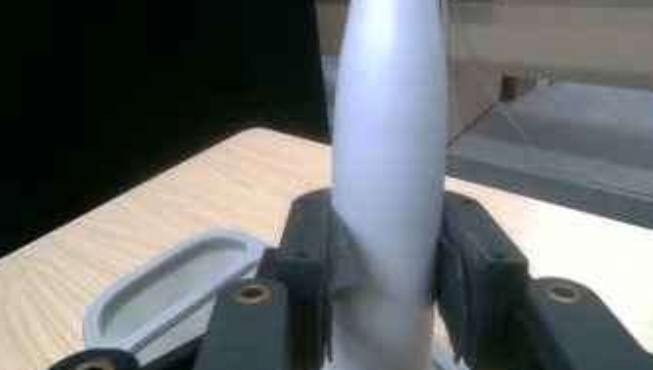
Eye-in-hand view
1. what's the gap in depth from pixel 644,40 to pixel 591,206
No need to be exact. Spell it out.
Nineteen centimetres
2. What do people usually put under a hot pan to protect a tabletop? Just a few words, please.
a trivet or heat-proof mat
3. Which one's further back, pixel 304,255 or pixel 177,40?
Pixel 177,40
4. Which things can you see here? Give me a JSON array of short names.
["pale bottle-shaped object", "black gripper jaws", "light wooden table", "grey oval-rimmed object", "thin cable", "grey floor"]
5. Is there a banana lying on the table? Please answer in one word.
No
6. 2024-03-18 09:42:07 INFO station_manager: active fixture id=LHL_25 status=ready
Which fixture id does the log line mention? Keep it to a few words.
LHL_25
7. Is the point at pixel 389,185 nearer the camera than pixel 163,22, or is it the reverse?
The point at pixel 389,185
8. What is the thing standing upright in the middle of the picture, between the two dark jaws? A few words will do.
a smooth, pale, bottle-shaped object
